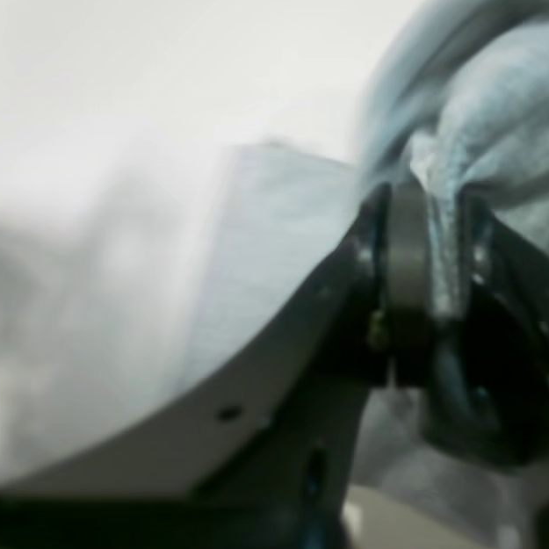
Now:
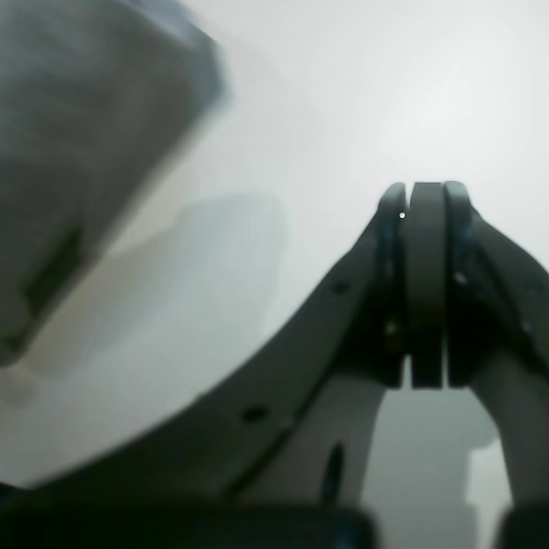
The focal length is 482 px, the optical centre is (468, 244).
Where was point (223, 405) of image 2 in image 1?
on the gripper
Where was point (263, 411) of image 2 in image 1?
on the gripper
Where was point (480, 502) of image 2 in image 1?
out of view
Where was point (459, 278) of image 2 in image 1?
on the gripper
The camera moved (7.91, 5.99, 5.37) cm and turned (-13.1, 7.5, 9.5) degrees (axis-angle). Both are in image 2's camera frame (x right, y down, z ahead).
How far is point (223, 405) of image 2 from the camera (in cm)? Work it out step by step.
In image 1: it moves with the camera, so can't triangulate
Estimated depth: about 5.8 cm
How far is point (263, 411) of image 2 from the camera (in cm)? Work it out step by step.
In image 1: it moves with the camera, so can't triangulate
Estimated depth: about 5.8 cm
